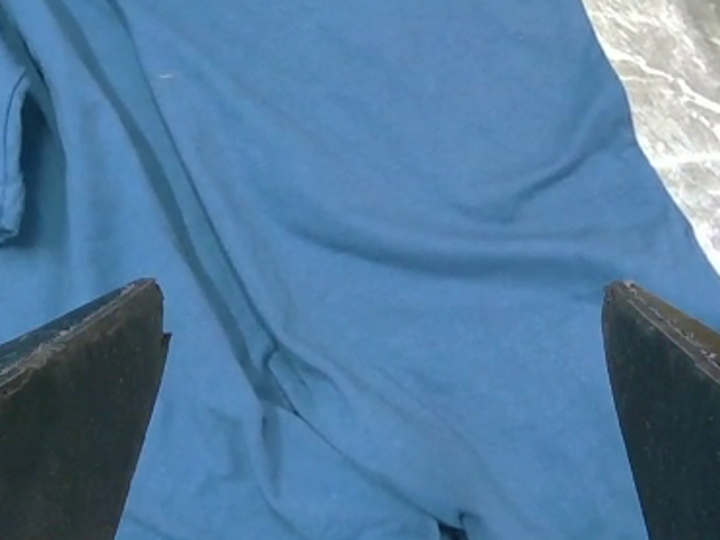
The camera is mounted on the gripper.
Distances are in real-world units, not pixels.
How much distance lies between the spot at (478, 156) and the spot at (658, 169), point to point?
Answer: 9.3 cm
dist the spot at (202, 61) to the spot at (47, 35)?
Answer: 6.7 cm
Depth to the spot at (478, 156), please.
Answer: 36.4 cm
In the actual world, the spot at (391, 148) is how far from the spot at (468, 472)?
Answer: 15.0 cm
